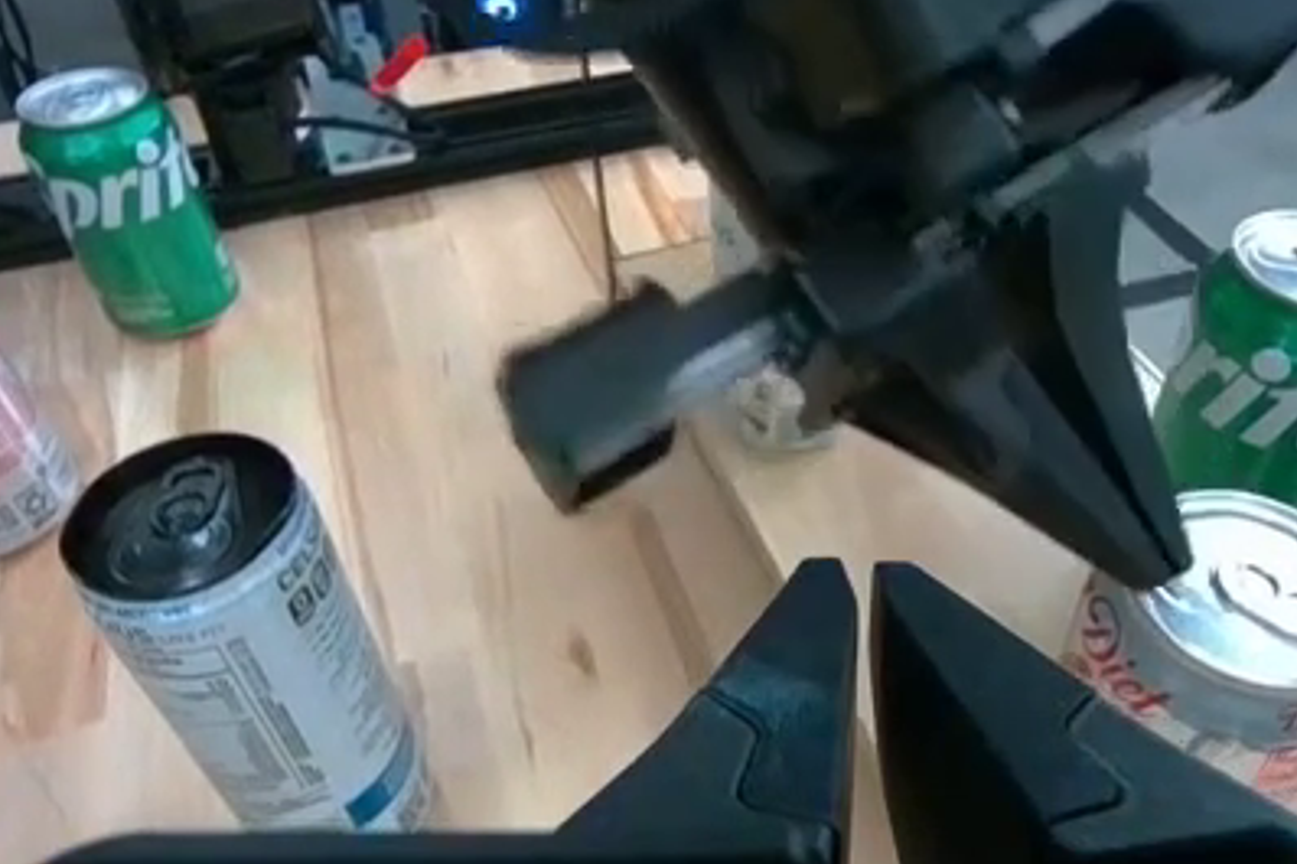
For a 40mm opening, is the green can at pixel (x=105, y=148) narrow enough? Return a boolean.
False

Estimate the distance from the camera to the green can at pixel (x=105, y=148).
It's 479mm away.

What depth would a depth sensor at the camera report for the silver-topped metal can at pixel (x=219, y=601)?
It's 247mm away.

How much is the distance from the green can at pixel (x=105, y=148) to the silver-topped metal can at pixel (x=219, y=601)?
Somewhere around 337mm.

